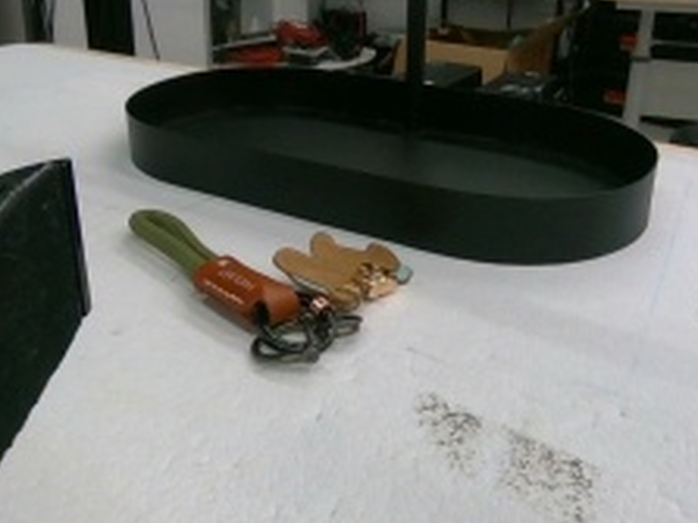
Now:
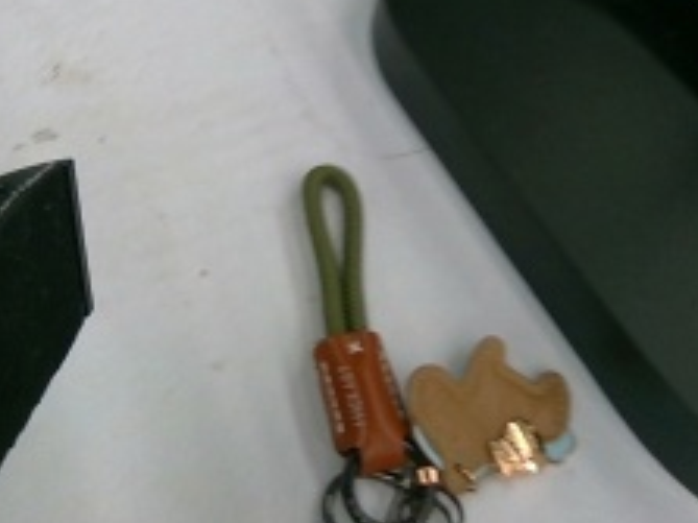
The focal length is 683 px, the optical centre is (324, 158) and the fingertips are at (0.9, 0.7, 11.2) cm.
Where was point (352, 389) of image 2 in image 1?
[235, 276]
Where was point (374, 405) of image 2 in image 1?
[255, 278]
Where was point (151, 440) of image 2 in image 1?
[84, 382]
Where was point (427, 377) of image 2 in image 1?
[285, 254]
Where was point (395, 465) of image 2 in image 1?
[293, 312]
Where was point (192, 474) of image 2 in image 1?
[133, 384]
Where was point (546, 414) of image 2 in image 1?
[381, 260]
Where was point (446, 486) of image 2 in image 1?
[337, 302]
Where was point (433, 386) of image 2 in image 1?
[292, 257]
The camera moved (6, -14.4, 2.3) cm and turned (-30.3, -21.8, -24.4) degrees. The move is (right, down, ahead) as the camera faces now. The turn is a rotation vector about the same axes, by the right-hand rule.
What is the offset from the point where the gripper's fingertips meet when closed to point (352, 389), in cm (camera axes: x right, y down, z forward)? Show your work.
Same point in image 1: (235, 276)
Lens distortion: small
Without the rotation = (235, 276) rotated by (30.3, 21.8, 24.4) degrees = (538, -84)
Parallax in y = -84 - 389 = -473 px
Pixels from centre = -84 - 158 = -242 px
Depth = (focal length * move down - pixels from centre * move ahead) / parallax = (683 * (-14.4) - (-242) * 2.3) / (-473) = (-9835.2 - (-556.6)) / (-473) = -9278.6 / (-473) = 19.6 cm
Right of the camera = (x - centre x) * depth / focal length = (352 - 324) * 19.6 / 683 = 0.8 cm
Down from the camera = (y - centre y) * depth / focal length = (389 - 158) * 19.6 / 683 = 6.6 cm
Offset = (right, down, depth) - fingertips = (0.8, 6.6, 19.6) - (0.9, 0.7, 11.2) = (-0.1, 5.9, 8.4) cm
Between the fingers? no
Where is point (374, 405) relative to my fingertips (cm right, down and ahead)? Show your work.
Same point in image 1: (255, 278)
Lens distortion: small
Without the rotation = (255, 278) rotated by (30.3, 21.8, 24.4) degrees = (557, -73)
Parallax in y = -73 - 405 = -478 px
Pixels from centre = -73 - 158 = -231 px
Depth = (focal length * move down - pixels from centre * move ahead) / parallax = (683 * (-14.4) - (-231) * 2.3) / (-478) = (-9835.2 - (-531.3)) / (-478) = -9303.9 / (-478) = 19.5 cm
Right of the camera = (x - centre x) * depth / focal length = (374 - 324) * 19.5 / 683 = 1.4 cm
Down from the camera = (y - centre y) * depth / focal length = (405 - 158) * 19.5 / 683 = 7.1 cm
Offset = (right, down, depth) - fingertips = (1.4, 7.1, 19.5) - (0.9, 0.7, 11.2) = (0.5, 6.4, 8.3) cm
Between the fingers? no
